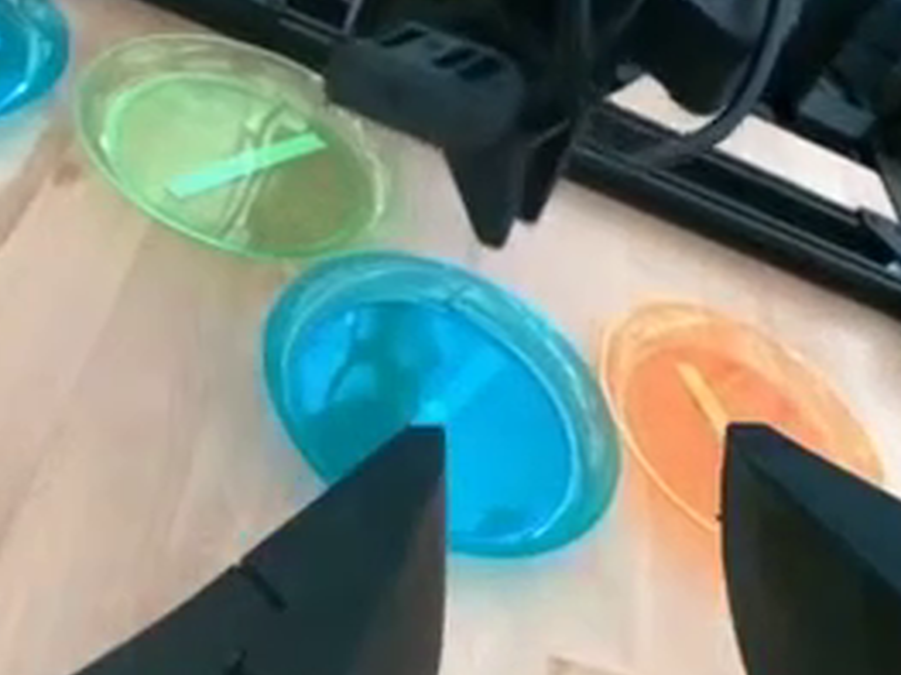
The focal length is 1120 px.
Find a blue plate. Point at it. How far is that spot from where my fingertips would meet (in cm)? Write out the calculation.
Where the fingertips would meet: pixel (579, 468), depth ~ 10.9 cm
Blue plate: pixel (409, 344), depth ~ 47.6 cm
Ahead = object depth - fingertip depth = 47.6 - 10.9 = 36.7 cm
Right of the fingertips ~ -3.7 cm
Down from the fingertips ~ 1.0 cm
Total distance = sqrt(ahead**2 + right**2 + down**2) = sqrt(36.7**2 + (-3.7)**2 + 1.0**2) = 36.9 cm
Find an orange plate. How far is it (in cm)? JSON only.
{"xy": [697, 375], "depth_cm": 55.0}
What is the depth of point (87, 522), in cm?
35.3
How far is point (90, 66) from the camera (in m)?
0.515
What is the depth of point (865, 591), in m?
0.075
